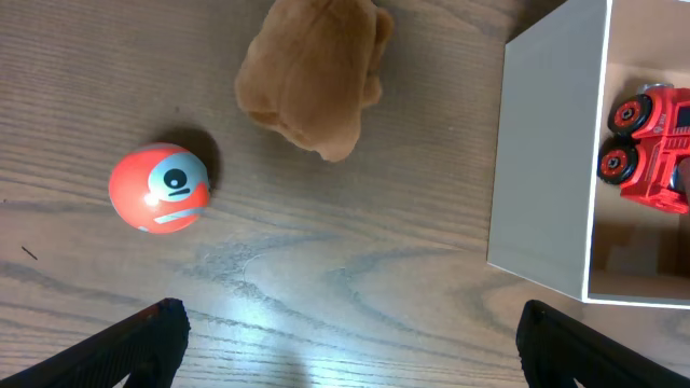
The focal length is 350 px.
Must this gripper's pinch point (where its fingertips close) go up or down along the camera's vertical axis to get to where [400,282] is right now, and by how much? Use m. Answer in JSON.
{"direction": "down", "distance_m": 0.039}

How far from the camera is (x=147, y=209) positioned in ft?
0.689

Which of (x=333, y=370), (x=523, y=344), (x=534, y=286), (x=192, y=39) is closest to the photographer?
(x=523, y=344)

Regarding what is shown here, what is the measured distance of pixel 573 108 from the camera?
197 millimetres

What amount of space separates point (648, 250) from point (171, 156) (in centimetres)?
40.1

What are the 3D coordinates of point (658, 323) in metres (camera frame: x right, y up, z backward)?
(0.286, -0.120, -0.321)

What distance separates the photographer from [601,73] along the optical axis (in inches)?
7.04

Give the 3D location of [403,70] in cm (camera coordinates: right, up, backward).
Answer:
(4.4, 10.0, -28.3)

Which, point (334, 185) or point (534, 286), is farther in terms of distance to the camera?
point (534, 286)

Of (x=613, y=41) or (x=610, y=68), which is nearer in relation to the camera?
(x=613, y=41)

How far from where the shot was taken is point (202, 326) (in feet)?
0.873

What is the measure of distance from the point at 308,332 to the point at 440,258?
0.402 ft

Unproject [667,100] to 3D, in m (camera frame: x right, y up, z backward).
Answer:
(0.239, 0.070, -0.260)

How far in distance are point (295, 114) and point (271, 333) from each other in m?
0.172

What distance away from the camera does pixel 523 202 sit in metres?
0.244

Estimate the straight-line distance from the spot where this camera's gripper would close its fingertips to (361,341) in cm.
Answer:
20.7

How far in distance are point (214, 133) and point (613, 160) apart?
325 mm

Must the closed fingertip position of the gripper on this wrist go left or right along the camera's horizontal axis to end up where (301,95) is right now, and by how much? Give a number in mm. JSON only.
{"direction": "left", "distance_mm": 27}

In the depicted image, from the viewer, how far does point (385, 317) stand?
28.6 cm

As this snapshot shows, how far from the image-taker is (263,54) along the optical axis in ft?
0.661

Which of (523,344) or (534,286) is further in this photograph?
(534,286)

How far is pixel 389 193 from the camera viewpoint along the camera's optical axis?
284 mm

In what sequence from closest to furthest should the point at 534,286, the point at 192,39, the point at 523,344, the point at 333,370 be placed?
the point at 523,344 < the point at 192,39 < the point at 333,370 < the point at 534,286

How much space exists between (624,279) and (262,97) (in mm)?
297

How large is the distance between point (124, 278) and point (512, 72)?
1.104 feet

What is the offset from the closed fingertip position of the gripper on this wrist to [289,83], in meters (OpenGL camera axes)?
(-0.033, 0.097, -0.104)

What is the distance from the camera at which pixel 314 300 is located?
0.277 metres
